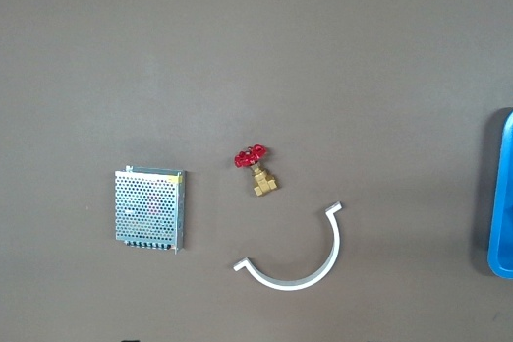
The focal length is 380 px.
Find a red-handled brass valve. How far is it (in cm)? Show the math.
Pixel: (249, 156)
Opposite edges: (247, 148), (265, 193)
Apparent size = sqrt((265 - 247)^2 + (193 - 148)^2) = 48 px
True size ≈ 7.3 cm
Distance from the camera = focal length * true size / apparent size = 380 * 7.3 / 48 = 57.8 cm
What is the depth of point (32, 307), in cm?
67.4
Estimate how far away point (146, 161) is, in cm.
61.4
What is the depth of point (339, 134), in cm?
59.0
